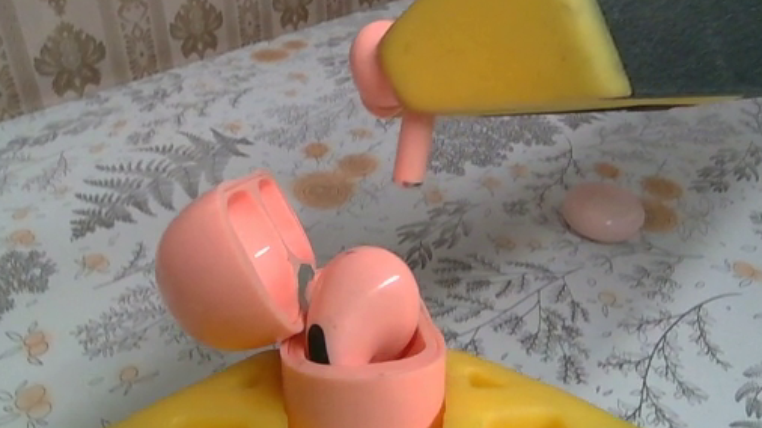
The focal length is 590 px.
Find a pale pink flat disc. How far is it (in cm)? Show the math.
Position in the image: (604, 210)
Edges: (565, 199), (643, 225)
Size in the image = √((643 - 565)² + (225 - 199)²) = 82 px
True size ≈ 4.9 cm
Depth = focal length × true size / size in the image = 590 × 4.9 / 82 = 35.3 cm
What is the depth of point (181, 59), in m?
0.652
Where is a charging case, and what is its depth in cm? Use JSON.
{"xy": [356, 409], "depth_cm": 6.6}
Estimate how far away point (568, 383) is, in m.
0.276
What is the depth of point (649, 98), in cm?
9.0
